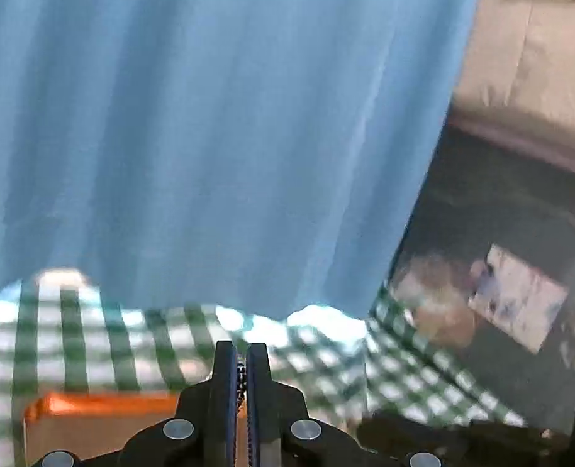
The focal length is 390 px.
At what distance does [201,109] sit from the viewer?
420 mm

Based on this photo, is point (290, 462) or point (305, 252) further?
point (305, 252)

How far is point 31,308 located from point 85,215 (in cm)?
14.8

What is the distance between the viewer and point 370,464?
7.1cm

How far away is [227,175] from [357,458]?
1.416 ft

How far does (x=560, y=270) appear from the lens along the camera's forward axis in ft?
1.550

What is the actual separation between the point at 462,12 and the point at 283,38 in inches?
13.39

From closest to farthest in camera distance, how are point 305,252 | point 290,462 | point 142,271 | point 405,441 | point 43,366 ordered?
point 290,462, point 405,441, point 43,366, point 142,271, point 305,252

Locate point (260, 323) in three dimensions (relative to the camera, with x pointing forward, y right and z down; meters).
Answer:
(0.614, -0.042, 0.145)

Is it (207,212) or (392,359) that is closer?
(207,212)

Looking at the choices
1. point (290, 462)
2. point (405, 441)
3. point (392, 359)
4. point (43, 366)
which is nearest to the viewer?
point (290, 462)

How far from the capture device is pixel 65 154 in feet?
1.373

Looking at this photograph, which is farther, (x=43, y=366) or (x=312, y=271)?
(x=312, y=271)

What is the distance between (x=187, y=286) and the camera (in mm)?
513

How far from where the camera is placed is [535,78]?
1.472ft

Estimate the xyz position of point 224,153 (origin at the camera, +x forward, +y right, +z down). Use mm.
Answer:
(459, -75, -98)

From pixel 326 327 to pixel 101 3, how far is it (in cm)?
61.7

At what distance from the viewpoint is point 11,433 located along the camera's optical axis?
9.62 inches

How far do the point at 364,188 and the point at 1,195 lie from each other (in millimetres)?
516

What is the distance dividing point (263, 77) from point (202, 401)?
16.52 inches

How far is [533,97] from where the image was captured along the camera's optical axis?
1.486 ft

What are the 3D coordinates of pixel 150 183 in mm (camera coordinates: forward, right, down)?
(426, -158, -60)

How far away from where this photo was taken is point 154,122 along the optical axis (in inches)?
16.00
